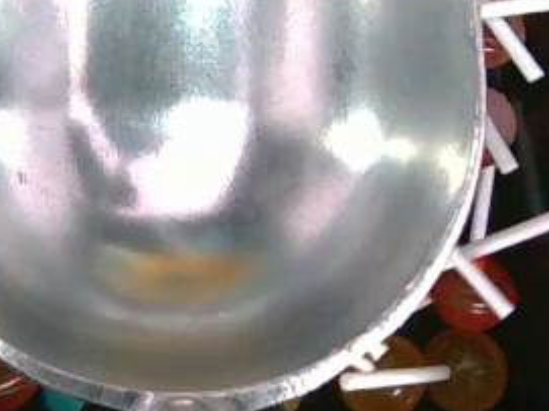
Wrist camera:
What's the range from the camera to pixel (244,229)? Roughly 8.4 centimeters.
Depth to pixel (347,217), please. Roughly 8.2 centimeters.
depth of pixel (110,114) Roughly 8.3 centimeters.
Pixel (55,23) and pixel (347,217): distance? Roughly 3.6 centimeters.
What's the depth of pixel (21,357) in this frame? Roughly 6.9 centimeters.
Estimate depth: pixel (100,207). Roughly 8.1 centimeters.
